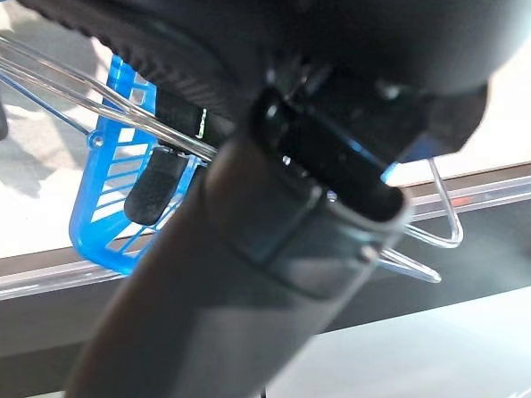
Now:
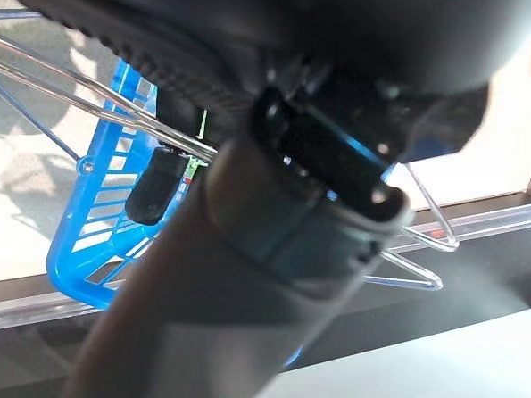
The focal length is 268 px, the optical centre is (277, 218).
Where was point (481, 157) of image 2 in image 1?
[507, 122]
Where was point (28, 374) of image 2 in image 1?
[64, 335]
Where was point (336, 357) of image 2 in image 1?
[352, 324]
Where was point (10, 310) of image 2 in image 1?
[46, 276]
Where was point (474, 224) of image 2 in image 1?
[497, 191]
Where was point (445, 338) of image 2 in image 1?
[463, 308]
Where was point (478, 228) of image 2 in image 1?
[502, 194]
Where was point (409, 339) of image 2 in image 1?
[425, 309]
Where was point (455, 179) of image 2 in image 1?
[479, 146]
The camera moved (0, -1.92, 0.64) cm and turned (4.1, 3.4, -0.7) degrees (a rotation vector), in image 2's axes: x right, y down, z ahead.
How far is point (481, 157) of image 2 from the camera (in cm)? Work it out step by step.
Same point in image 1: (507, 122)
Lens distortion: small
With the camera's turn undone = (507, 122) rotated by (-4.1, -3.4, 0.7) degrees = (477, 150)
Parallax in y = 150 - 157 = -7 px, too small to triangulate
Depth: about 56.6 cm
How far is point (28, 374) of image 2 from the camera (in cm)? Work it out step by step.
Same point in image 1: (64, 335)
Lens distortion: too large to triangulate
Depth: about 45.4 cm
